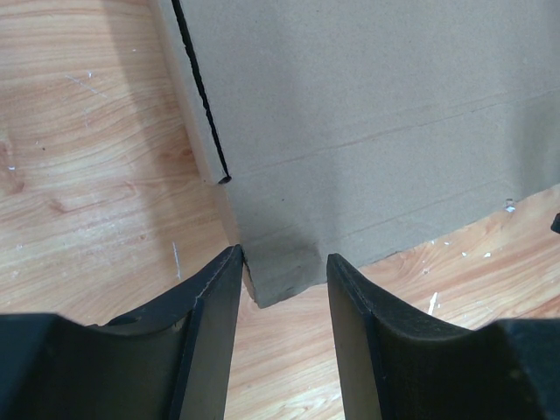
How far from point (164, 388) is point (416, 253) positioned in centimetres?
22.7

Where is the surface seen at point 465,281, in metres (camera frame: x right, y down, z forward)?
(0.146, 0.055, 0.276)

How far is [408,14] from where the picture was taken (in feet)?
0.53

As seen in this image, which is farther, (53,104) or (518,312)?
(518,312)

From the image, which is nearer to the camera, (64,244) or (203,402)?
(203,402)

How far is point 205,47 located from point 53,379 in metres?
0.13

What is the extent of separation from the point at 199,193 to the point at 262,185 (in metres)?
0.07

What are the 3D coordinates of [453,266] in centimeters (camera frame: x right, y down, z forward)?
(13.4, 4.2, 27.0)

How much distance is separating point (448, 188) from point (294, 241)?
0.296ft

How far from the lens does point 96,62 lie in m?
0.17

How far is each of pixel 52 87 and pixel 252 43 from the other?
0.10m

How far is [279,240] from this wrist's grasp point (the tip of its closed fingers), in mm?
7

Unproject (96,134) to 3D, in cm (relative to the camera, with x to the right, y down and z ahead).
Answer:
(-9.7, -4.1, 17.5)

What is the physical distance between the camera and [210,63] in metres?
0.13

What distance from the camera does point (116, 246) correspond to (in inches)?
7.28

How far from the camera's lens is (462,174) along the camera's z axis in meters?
0.18

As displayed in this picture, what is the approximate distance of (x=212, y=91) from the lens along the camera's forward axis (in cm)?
13.4

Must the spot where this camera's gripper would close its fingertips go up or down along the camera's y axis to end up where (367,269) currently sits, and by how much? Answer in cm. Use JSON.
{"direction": "down", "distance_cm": 2.1}

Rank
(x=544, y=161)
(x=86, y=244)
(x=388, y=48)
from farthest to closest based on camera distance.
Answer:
(x=544, y=161), (x=86, y=244), (x=388, y=48)

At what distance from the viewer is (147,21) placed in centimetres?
17.6

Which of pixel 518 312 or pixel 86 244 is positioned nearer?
pixel 86 244

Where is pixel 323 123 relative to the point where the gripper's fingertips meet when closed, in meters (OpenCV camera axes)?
(0.017, -0.058, 0.001)

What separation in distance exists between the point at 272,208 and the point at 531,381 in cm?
12.1

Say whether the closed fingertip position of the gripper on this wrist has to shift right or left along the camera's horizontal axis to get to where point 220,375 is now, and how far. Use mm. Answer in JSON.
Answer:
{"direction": "left", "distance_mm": 20}

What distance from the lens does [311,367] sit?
9.32 inches

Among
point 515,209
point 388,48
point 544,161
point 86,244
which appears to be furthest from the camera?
point 515,209

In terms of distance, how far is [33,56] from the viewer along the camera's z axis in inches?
6.37
